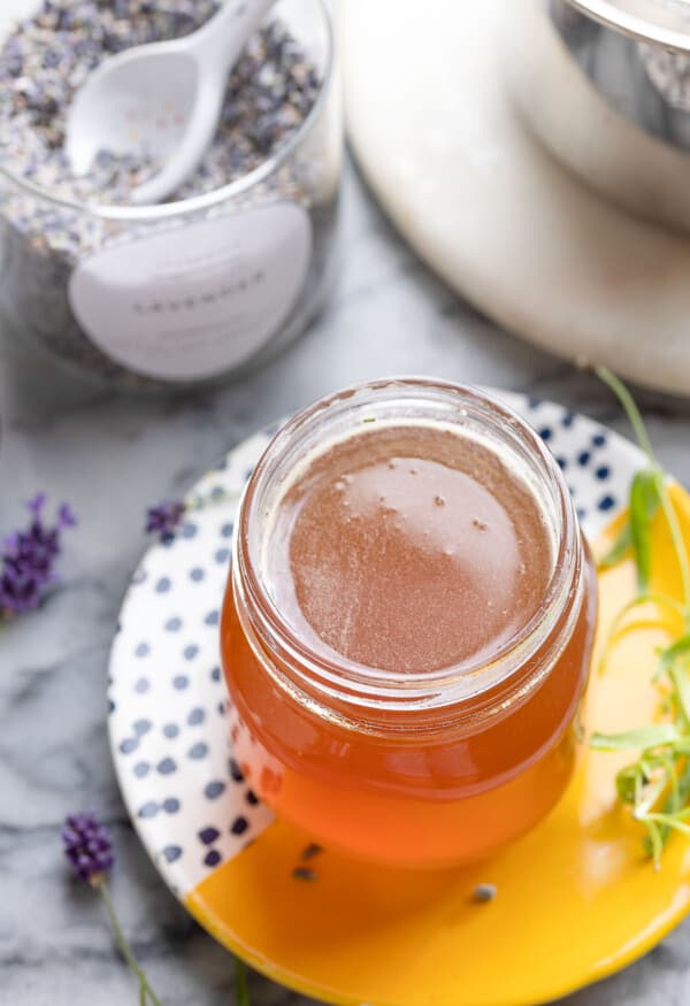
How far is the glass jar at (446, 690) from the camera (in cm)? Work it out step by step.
Opposite edges: (407, 378), (407, 868)
Real span ~ 10.5 cm
Span in pixels = 868 - 378 = 490 px
Focal length ~ 2090 px
Depth = focal length * real span / span in pixels = 2090 * 10.5 / 490 = 44.8 cm
